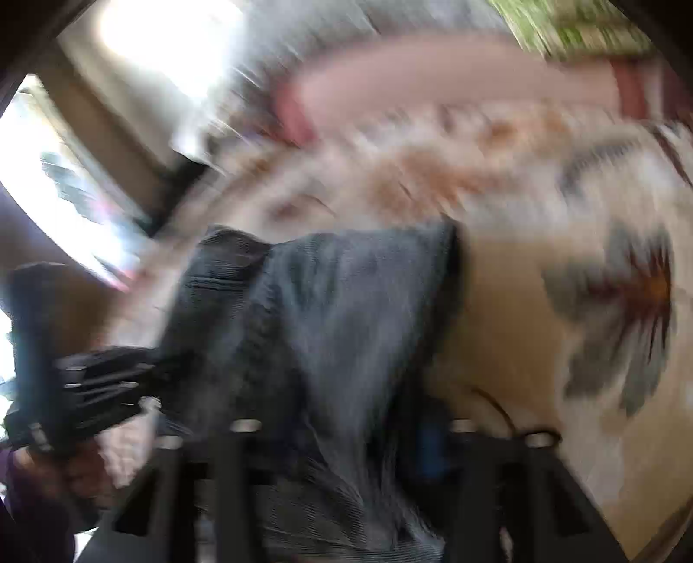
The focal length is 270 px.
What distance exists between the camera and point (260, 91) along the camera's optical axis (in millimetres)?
429

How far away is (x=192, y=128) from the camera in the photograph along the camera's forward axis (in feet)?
1.85

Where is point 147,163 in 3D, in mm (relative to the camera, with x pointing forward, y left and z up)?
(852, 974, 675)

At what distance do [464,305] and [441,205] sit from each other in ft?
0.36

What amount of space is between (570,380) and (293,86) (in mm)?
648

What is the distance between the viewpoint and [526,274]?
0.513ft

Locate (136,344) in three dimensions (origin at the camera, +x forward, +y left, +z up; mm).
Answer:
(357, 384, -70)

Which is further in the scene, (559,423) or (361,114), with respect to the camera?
(361,114)

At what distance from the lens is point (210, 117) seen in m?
0.51

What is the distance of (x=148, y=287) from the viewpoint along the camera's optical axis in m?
0.44

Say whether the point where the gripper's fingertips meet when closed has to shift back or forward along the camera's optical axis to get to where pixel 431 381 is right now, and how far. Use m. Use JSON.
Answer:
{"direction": "forward", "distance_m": 0.023}

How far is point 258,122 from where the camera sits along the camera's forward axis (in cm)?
50.3

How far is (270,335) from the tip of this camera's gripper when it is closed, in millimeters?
58

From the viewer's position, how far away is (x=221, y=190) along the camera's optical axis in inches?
21.24

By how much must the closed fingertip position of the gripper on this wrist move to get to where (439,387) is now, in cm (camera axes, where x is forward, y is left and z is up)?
(1.8, -5.1, -1.3)

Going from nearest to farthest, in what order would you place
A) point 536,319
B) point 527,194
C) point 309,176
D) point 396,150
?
1. point 536,319
2. point 527,194
3. point 396,150
4. point 309,176

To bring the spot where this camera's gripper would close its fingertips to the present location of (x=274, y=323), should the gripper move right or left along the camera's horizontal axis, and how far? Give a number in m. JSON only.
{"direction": "left", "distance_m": 0.047}

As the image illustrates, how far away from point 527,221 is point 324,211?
223mm

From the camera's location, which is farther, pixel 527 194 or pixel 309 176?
pixel 309 176

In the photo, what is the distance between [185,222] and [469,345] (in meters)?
0.71

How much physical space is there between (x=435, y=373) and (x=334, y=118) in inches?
20.12

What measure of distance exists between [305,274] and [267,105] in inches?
22.56

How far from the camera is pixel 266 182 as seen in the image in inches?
18.77

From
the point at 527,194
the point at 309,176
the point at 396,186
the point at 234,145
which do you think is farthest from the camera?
the point at 234,145

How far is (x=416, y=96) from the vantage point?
1.154ft

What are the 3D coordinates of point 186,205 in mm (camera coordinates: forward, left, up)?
(671, 510, 309)

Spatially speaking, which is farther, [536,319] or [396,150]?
[396,150]
